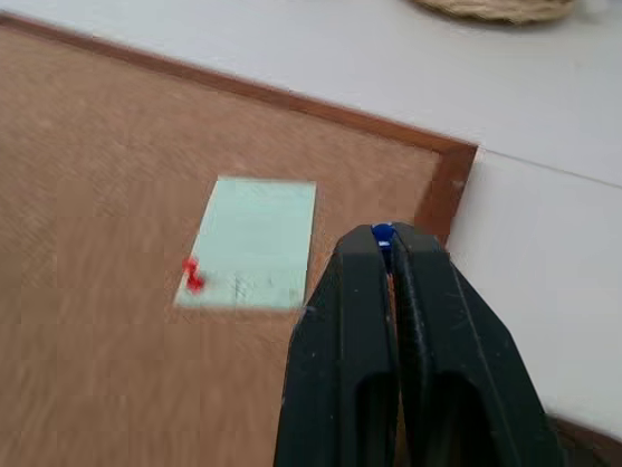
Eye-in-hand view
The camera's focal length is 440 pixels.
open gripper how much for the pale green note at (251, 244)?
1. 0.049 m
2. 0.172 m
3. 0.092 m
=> 1
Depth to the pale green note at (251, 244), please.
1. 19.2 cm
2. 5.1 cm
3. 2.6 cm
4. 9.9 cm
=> 1
